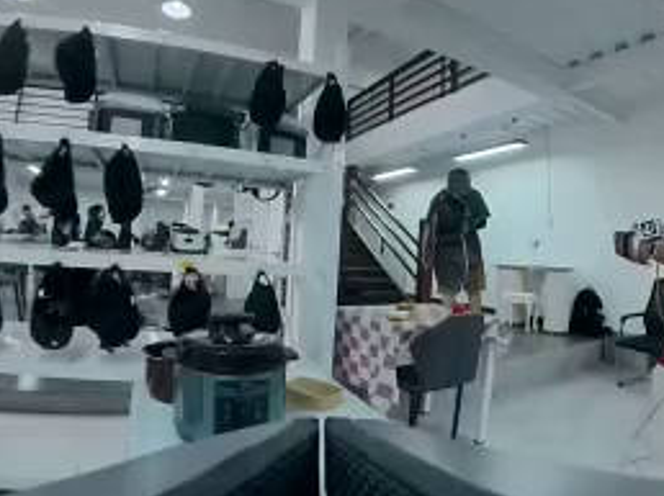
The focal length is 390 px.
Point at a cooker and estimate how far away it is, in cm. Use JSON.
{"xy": [230, 389], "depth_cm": 72.1}
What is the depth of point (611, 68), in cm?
266.7
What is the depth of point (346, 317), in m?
2.060
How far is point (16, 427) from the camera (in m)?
1.421
